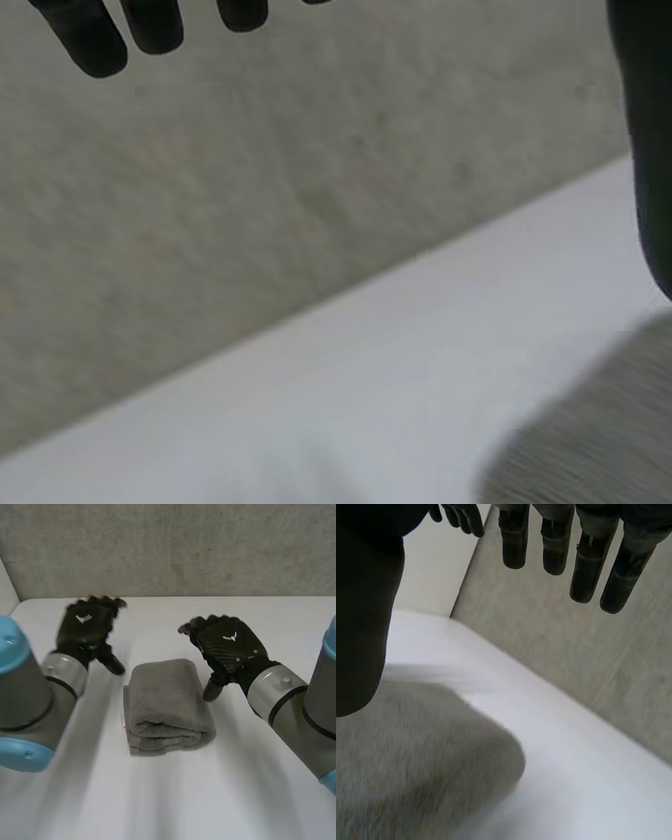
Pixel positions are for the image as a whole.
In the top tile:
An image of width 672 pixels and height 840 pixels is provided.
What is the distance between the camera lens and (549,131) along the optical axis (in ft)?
2.453

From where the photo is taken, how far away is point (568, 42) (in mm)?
743

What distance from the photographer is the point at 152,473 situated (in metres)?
0.454

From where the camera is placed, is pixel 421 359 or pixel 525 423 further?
pixel 421 359

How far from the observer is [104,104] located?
0.573 metres

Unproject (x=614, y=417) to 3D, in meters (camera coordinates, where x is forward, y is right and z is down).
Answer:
(0.343, 0.156, 0.092)

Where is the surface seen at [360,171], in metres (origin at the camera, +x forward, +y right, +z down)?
(0.670, 0.027, -0.090)

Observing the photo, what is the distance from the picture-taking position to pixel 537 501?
30.6cm

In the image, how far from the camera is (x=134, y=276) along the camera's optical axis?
602mm

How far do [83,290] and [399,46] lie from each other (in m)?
0.424

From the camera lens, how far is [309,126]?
0.644 m

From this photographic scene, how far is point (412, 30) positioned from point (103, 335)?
0.467 meters

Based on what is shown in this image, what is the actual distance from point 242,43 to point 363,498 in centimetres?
45.4

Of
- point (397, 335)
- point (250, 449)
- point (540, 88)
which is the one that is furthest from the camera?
point (540, 88)

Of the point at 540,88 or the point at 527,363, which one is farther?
the point at 540,88

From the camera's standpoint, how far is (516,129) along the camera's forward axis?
2.402 ft

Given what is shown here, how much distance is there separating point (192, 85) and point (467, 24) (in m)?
0.330
